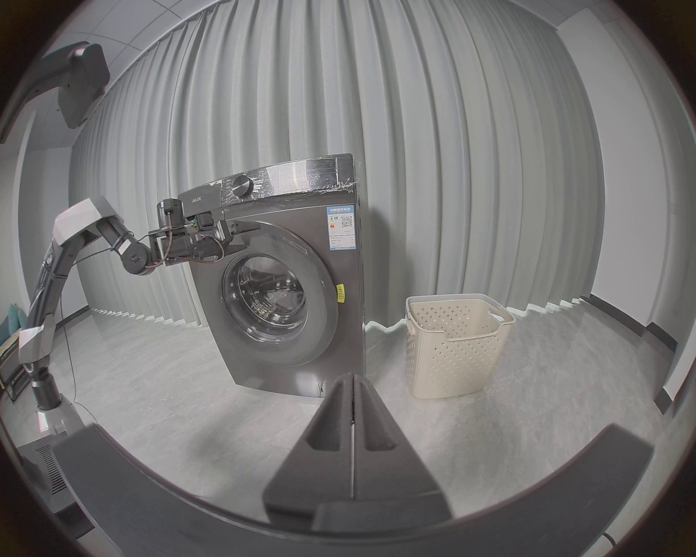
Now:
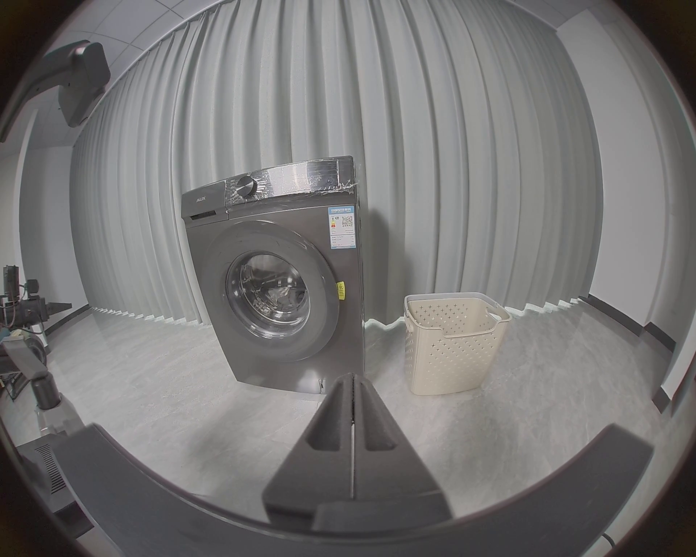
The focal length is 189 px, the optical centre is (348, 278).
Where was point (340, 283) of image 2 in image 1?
[340, 285]
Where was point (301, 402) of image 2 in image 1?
[301, 406]
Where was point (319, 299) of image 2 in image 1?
[318, 303]
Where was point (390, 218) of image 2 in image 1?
[391, 217]
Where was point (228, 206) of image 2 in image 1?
[224, 206]
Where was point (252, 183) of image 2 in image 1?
[248, 182]
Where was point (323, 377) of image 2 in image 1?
[323, 381]
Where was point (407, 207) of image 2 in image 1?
[408, 207]
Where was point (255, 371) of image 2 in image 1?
[253, 375]
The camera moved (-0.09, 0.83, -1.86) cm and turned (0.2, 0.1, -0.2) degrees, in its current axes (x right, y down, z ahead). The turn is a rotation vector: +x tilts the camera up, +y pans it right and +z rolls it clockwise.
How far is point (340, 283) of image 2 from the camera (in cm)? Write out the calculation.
In image 1: (340, 285)
Lens distortion: small
Without the rotation = (340, 285) rotated by (-0.2, -0.1, 0.2) degrees = (340, 286)
Parallax in y = 286 − 283 = 3 px, too small to triangulate
Depth by eye ≈ 53.1 cm
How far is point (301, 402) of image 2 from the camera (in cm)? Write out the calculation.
In image 1: (301, 406)
Lens distortion: too large to triangulate
Depth by eye ≈ 67.5 cm
